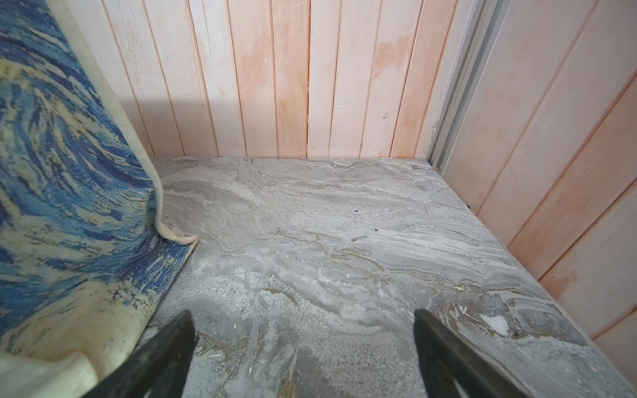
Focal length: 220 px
<question>Depth ordering question: the surface at 448,71 in front of the surface at 498,359 relative to the camera?</question>
<answer>no</answer>
<question>Depth ordering question: the surface at 393,160 in front of the surface at 172,381 relative to the camera?</question>
<answer>no</answer>
<question>Depth ordering question: the surface at 564,189 in front of the surface at 376,114 relative to the camera?</question>
<answer>yes</answer>
